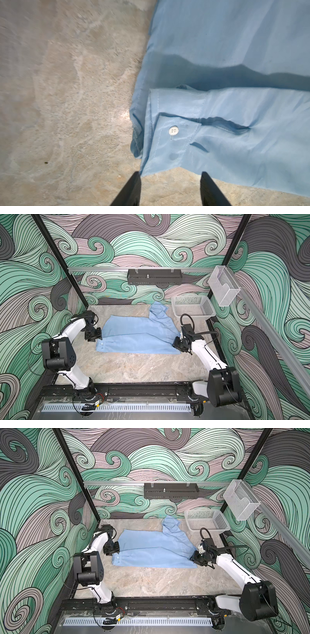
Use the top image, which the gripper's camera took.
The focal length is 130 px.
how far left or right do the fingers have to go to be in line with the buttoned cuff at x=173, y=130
Right 0.005 meters
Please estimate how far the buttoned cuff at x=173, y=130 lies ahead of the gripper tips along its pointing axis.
0.054 meters
